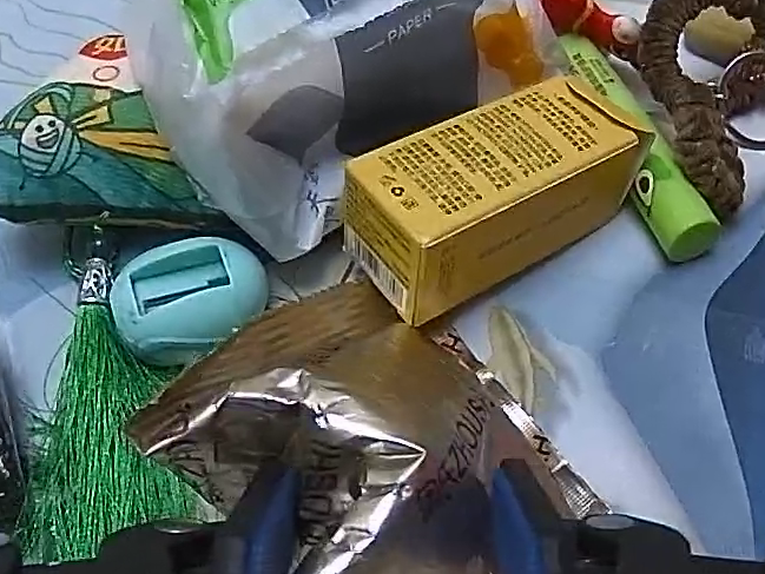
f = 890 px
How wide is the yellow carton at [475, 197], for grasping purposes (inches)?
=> 1.6 inches or so.
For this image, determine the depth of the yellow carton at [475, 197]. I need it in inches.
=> 8.0 inches.
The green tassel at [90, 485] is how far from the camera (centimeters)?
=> 19.6 centimeters from the camera.
